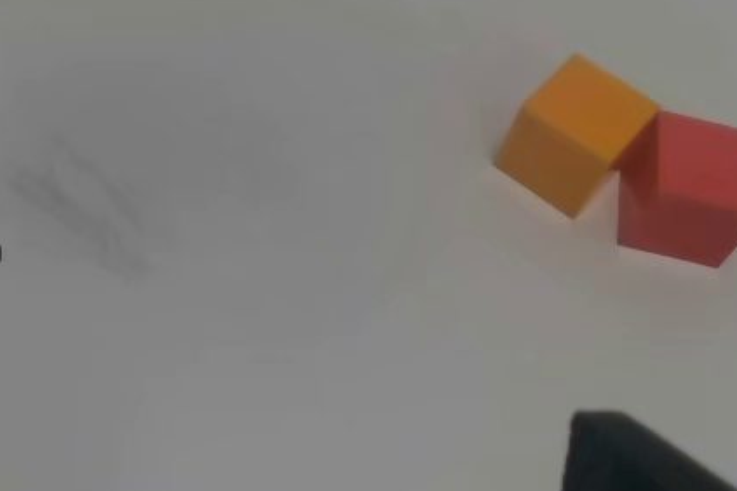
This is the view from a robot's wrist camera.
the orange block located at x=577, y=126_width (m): 0.039
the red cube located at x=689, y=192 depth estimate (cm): 37.7
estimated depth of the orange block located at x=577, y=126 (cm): 38.5
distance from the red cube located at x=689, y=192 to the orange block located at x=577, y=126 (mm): 44
